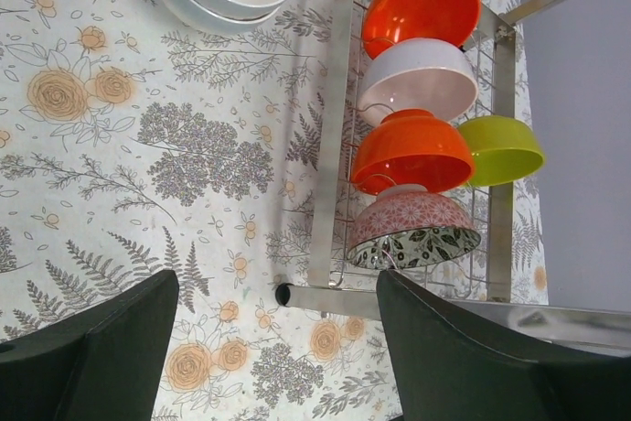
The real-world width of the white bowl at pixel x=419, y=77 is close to 0.060 metres.
